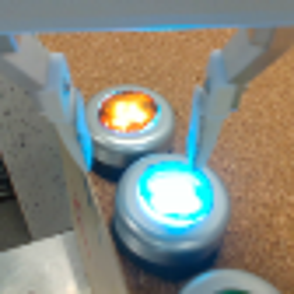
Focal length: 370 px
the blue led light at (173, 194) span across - 4.2 cm
